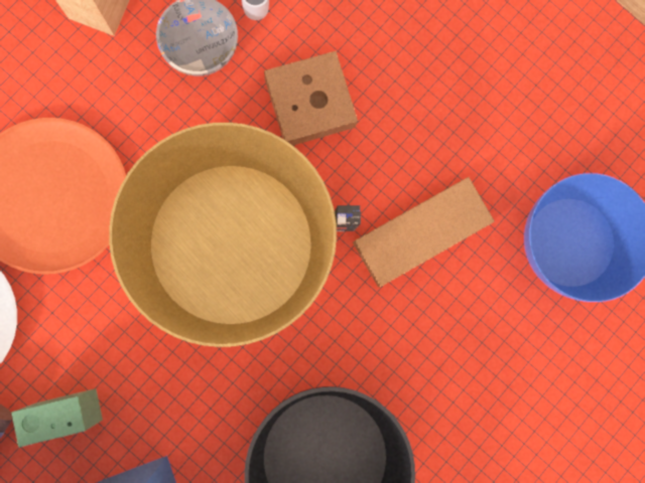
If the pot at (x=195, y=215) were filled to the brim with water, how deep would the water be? About 120 mm.
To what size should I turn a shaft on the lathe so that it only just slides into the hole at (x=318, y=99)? About 21 mm.
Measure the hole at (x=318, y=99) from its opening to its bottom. About 20 mm.
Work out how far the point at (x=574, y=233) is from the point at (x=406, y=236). About 203 mm.
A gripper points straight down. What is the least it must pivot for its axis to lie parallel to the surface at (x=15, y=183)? About 90 deg.
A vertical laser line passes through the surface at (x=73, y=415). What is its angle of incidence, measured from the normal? About 0 deg.
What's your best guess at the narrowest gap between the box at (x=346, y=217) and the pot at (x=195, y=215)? About 10 mm.
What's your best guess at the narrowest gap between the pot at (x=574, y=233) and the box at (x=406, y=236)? About 34 mm.
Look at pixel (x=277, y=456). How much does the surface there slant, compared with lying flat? About 0 deg.
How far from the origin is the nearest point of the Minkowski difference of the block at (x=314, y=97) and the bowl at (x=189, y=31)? About 40 mm.
